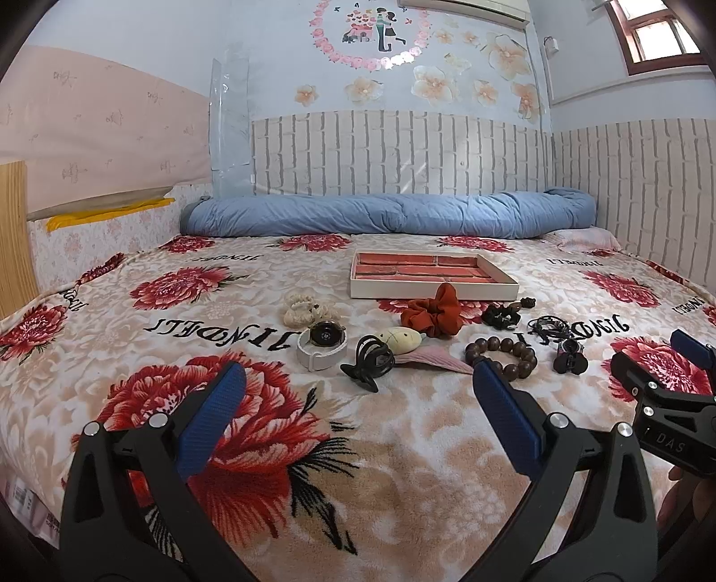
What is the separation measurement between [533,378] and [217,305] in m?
0.504

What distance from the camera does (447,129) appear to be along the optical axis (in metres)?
1.298

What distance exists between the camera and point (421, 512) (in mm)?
130

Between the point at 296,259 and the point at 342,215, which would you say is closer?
the point at 296,259

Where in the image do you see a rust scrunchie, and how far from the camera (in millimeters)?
[432,310], 392 millimeters

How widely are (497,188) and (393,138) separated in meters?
0.666

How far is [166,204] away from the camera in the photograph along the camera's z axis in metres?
0.971

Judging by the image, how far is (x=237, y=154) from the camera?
1361 millimetres

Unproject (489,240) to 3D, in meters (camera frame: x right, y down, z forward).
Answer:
(0.522, -0.178, 1.004)

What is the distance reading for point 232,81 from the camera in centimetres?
118.6

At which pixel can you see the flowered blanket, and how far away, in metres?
(268,447), 0.184 metres

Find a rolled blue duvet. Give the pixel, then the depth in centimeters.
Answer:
(389, 215), 106.2 centimeters

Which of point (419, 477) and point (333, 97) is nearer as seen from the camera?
point (419, 477)

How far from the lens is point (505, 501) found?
124mm

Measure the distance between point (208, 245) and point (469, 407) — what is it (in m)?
1.104

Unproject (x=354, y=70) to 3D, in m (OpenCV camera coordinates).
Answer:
(-0.018, -1.190, 1.194)

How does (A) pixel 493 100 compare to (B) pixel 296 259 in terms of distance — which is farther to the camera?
(A) pixel 493 100

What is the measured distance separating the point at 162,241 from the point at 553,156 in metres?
2.190

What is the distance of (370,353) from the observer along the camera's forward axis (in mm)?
271

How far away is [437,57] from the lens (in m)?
1.137
